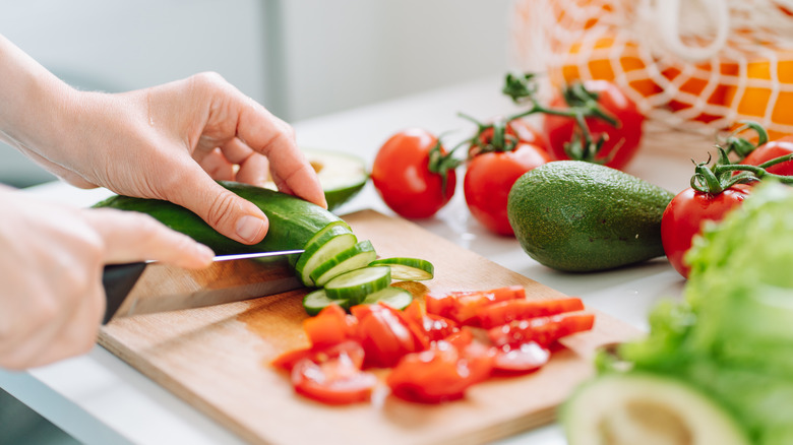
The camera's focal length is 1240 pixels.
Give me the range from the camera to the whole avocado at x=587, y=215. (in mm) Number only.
786
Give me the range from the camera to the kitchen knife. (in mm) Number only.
747
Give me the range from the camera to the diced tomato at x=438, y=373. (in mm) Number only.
646
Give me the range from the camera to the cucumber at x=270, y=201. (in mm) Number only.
833
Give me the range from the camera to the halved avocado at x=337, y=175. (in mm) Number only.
941
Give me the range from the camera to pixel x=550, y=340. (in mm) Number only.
708
